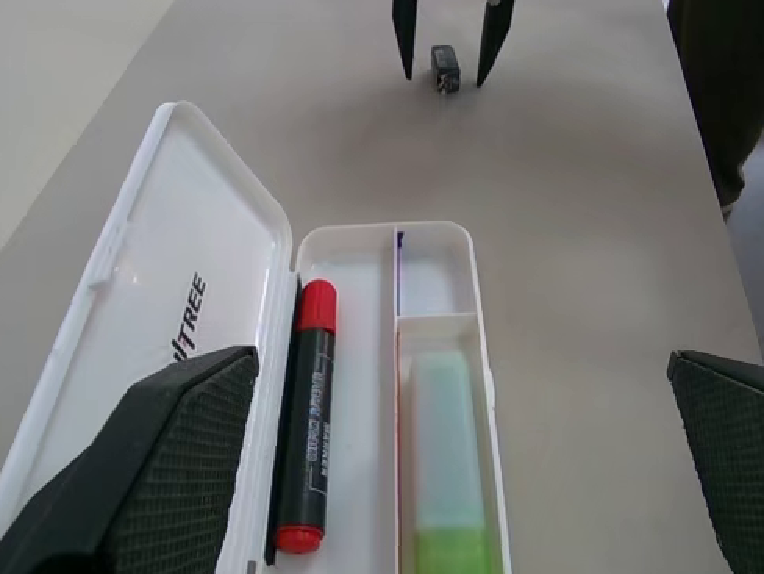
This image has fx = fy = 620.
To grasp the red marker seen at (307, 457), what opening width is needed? approximately 1.5 centimetres
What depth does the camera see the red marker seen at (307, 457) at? approximately 23.3 centimetres
